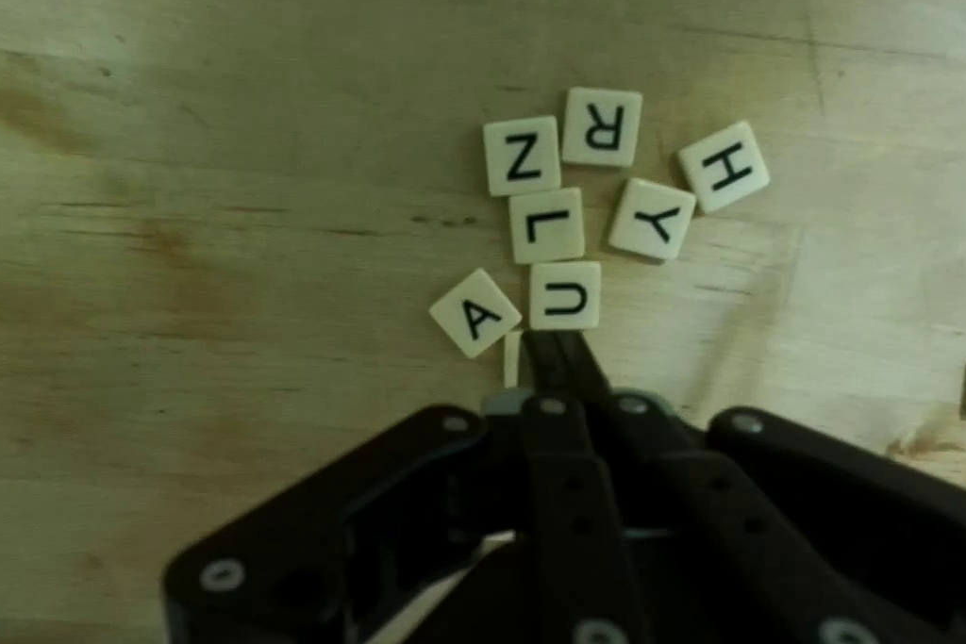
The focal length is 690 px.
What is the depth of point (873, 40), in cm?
17.8
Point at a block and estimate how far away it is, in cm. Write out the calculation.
Position in the image: (474, 312)
Edge pixels: (449, 336), (502, 292)
Apparent span = sqrt((502 - 449)^2 + (336 - 292)^2) = 69 px
True span ≈ 1.9 cm
Distance from the camera = focal length * true span / apparent span = 690 * 1.9 / 69 = 19.0 cm
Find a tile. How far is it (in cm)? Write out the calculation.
Position in the image: (520, 140)
Edge pixels: (485, 161), (558, 151)
Apparent span = sqrt((558 - 485)^2 + (161 - 151)^2) = 74 px
True span ≈ 1.9 cm
Distance from the camera = focal length * true span / apparent span = 690 * 1.9 / 74 = 17.7 cm
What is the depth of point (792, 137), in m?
0.183
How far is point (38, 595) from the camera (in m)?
0.208
